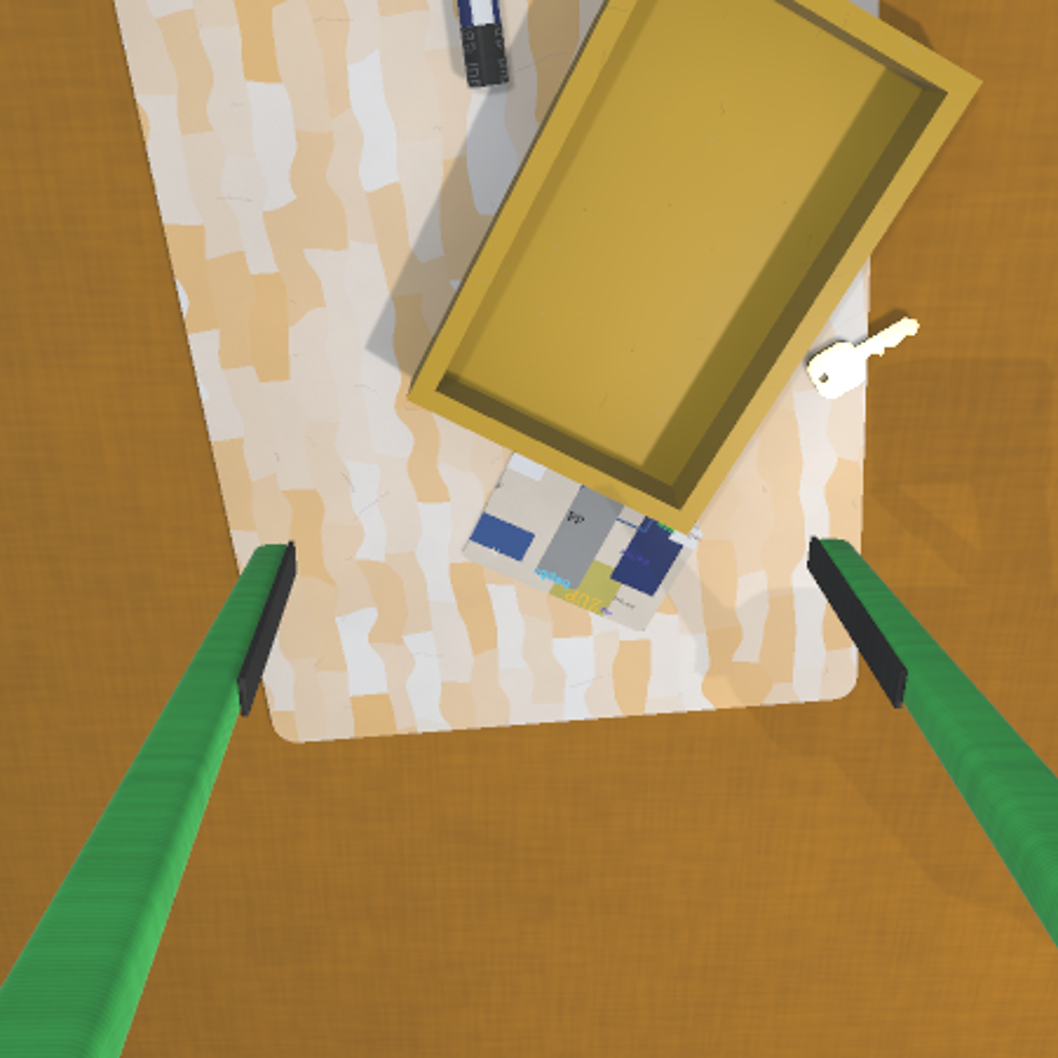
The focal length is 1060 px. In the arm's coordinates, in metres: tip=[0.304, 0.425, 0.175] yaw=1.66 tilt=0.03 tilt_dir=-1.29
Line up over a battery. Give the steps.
Battery: at (477, 3)
Spot straight below the gripper: (524, 230)
Offset right in the image ≈ -0.017 m
Offset up in the image ≈ 0.076 m
Image right, in the arm's axes = (cos(yaw), sin(yaw)) = (cos(1.66), sin(1.66)) = (-0.089, 0.996)
Image up, in the arm's axes = (-sin(yaw), cos(yaw)) = (-0.996, -0.089)
Move = offset right * image right + offset up * image up = -0.017 * (-0.089, 0.996) + 0.076 * (-0.996, -0.089) = (-0.074, -0.024) m
Goal = tip + move = (0.304, 0.425) + (-0.074, -0.024) = (0.230, 0.401) m
Length of the move = sqrt((-0.074)^2 + (-0.024)^2) = 0.078 m
Lined up before the move (within 0.02 m)? 0.078 >= 0.02, so no
